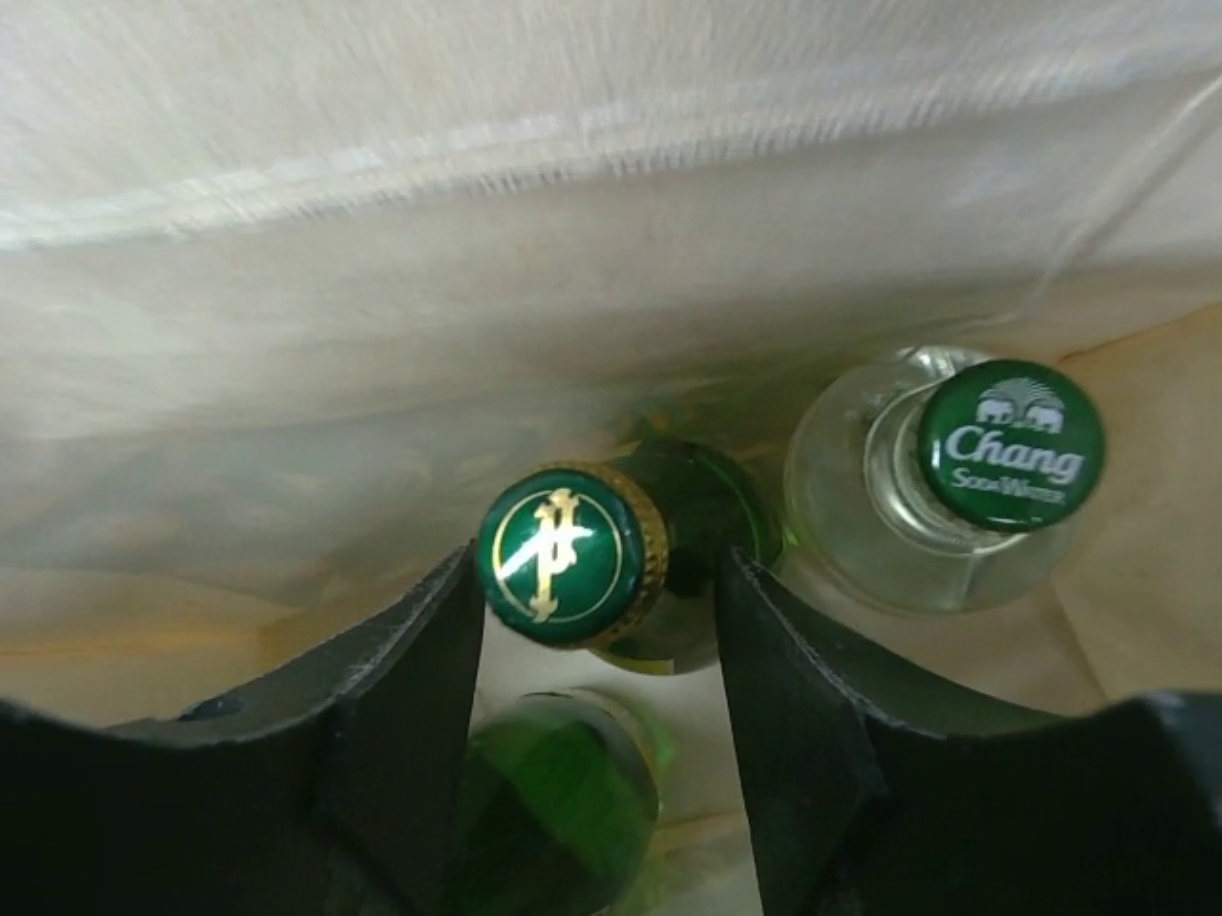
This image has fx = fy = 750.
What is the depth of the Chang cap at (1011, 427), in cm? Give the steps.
Real size ≈ 2.6 cm
Endpoints: (1011, 359), (1011, 531)
Size in the image = 531 − 359 = 172 px
Depth = focal length × real size ÷ size in the image = 750 × 2.6 ÷ 172 = 11.3 cm
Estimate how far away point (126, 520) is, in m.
0.19
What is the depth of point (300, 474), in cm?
19.2
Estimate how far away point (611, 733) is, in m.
0.23
